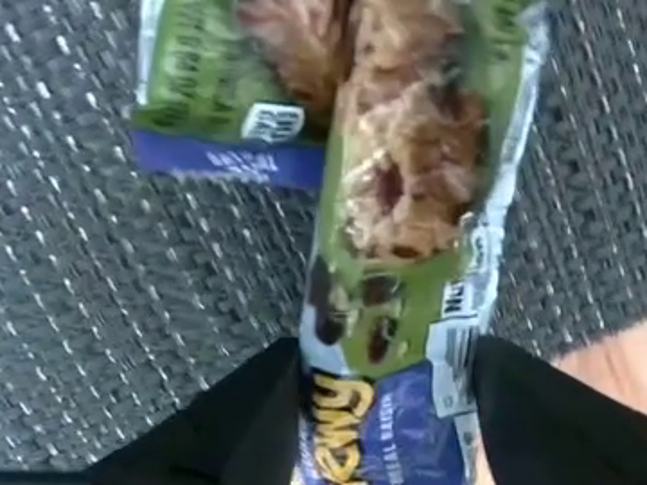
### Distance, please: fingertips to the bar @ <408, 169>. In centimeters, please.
3.9

